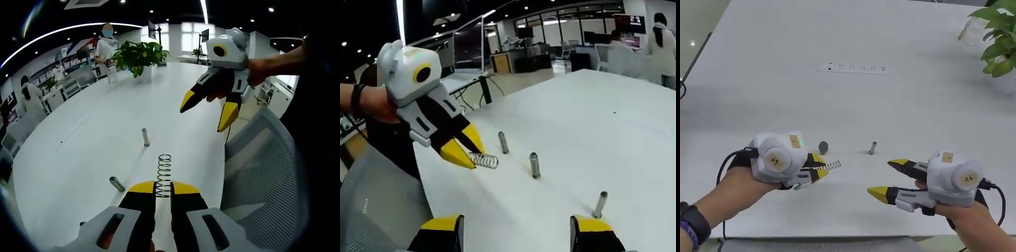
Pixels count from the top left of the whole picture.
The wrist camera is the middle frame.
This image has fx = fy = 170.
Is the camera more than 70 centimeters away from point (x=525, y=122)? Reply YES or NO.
NO.
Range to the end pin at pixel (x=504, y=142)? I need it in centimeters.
Approximately 39 centimeters.
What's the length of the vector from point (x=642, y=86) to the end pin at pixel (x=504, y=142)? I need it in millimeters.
Approximately 820 millimeters.
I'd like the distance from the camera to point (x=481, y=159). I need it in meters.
Approximately 0.21 meters.
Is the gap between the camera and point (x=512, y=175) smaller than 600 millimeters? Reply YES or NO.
YES.
